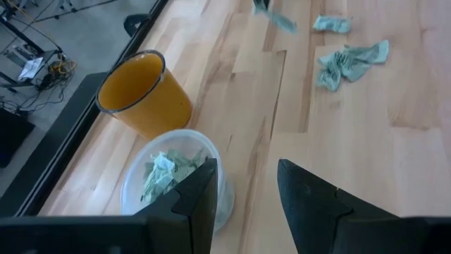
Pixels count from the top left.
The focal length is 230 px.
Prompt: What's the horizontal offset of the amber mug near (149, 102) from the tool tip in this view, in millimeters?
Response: left: 109 mm

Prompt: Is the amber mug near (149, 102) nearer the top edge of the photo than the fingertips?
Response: yes

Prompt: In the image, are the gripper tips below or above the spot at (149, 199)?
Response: above

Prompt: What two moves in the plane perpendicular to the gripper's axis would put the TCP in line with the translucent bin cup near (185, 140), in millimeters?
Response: left: 54 mm; down: 36 mm

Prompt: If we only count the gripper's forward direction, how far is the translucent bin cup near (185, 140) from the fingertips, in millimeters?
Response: 120 mm

